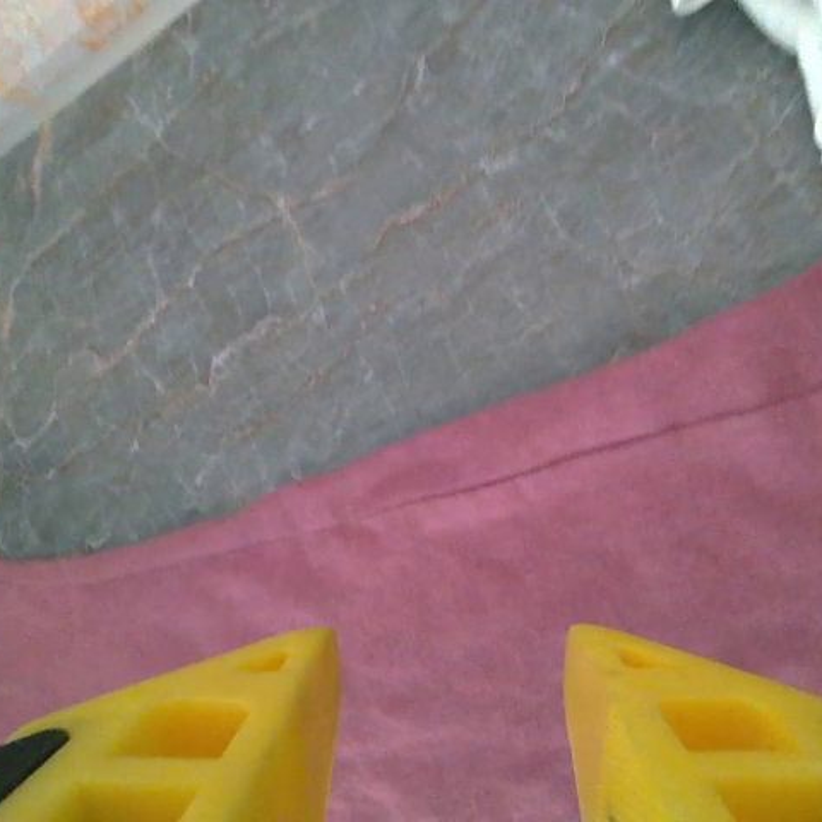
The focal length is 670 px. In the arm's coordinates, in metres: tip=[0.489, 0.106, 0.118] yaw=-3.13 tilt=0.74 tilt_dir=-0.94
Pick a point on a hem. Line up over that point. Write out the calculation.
Hem: at (583, 415)
Spot straight below the gripper: (621, 579)
Gap right in the picture ~ -0.008 m
Gap up in the picture ~ 0.044 m
Picture right, in the arm's axes = (cos(yaw), sin(yaw)) = (cos(-3.13), sin(-3.13)) = (-1.000, -0.012)
Picture up, in the arm's axes = (-sin(yaw), cos(yaw)) = (0.012, -1.000)
Move = gap right * picture right + gap up * picture up = -0.008 * (-1.000, -0.012) + 0.044 * (0.012, -1.000) = (0.009, -0.044) m
Goal = tip + move = (0.489, 0.106) + (0.009, -0.044) = (0.498, 0.062) m
Length of the move = sqrt(0.009**2 + (-0.044)**2) = 0.045 m
Lined up before the move (within 0.02 m)? 0.045 >= 0.02, so no
